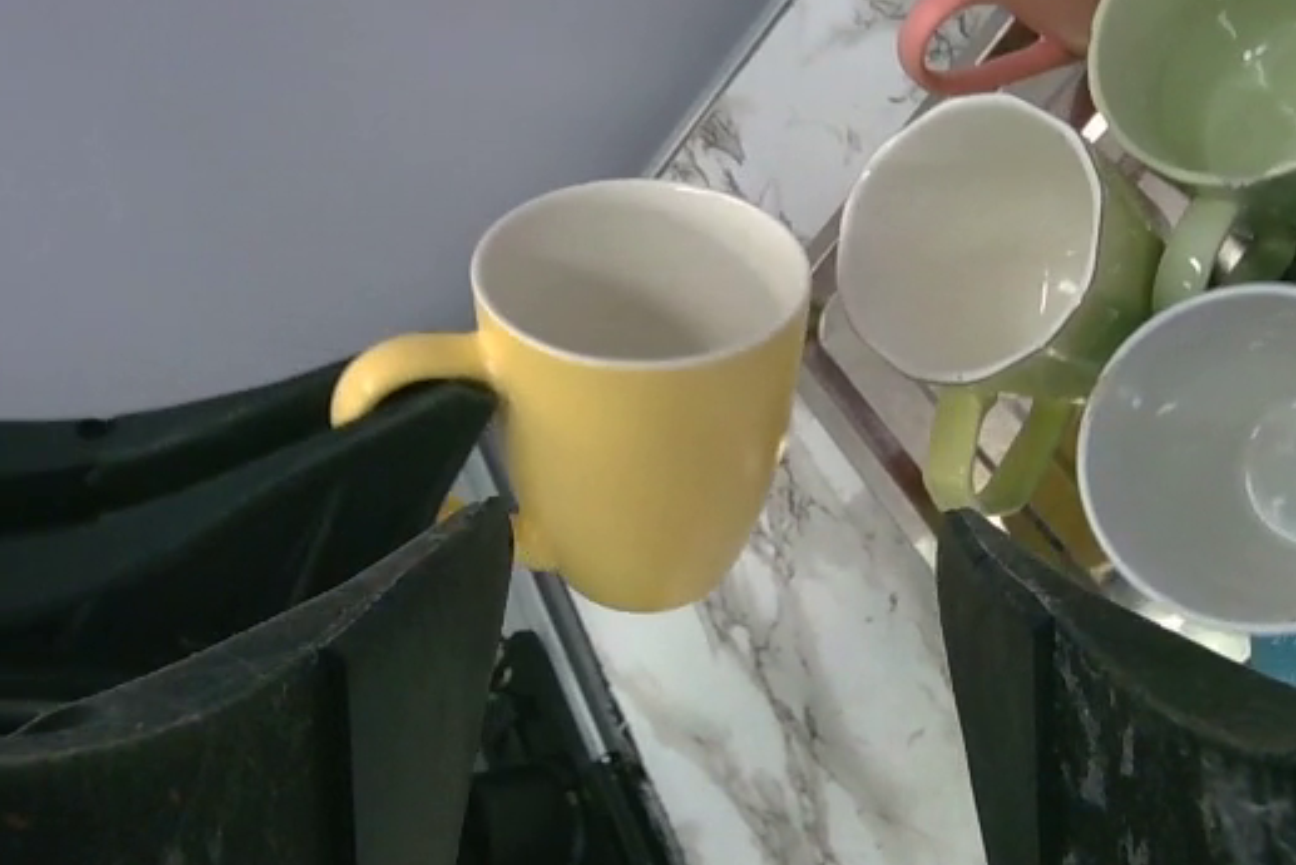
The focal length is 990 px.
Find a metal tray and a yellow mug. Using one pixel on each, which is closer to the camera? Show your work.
Metal tray: pixel (868, 404), depth ≈ 42.3 cm
Yellow mug: pixel (635, 342), depth ≈ 27.0 cm
Depths: 27.0 < 42.3
Answer: yellow mug
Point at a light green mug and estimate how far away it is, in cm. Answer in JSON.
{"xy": [1277, 1], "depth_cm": 29.9}
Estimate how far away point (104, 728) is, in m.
0.069
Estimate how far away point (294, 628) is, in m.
0.098
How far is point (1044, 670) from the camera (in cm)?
9.1
